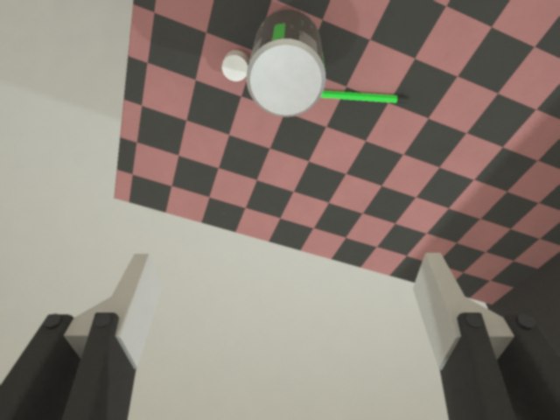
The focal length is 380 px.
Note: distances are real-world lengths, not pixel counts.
Please give distance of pixel (306, 240) from pixel (38, 141). A rough figure will do. Straight line: 123 cm.
What's the depth of the can near (286, 65) in this frame? A rough figure will do. About 34 cm from the camera.
Work out how far the cap near (235, 65) is from the camera's viewpoint. A rough figure will do. 43 cm, roughly.
